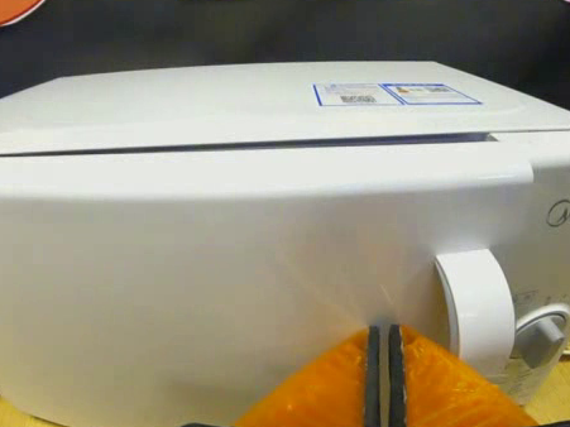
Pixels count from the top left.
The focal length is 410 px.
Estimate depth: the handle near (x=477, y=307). 12.0 centimetres
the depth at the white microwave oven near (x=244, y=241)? 12.8 centimetres
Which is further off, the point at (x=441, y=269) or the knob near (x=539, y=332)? the knob near (x=539, y=332)
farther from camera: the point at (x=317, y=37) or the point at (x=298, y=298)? the point at (x=317, y=37)
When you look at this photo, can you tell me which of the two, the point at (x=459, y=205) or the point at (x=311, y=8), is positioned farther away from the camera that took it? the point at (x=311, y=8)
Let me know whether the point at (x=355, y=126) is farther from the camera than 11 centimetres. yes
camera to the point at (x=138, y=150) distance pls 14.4 centimetres
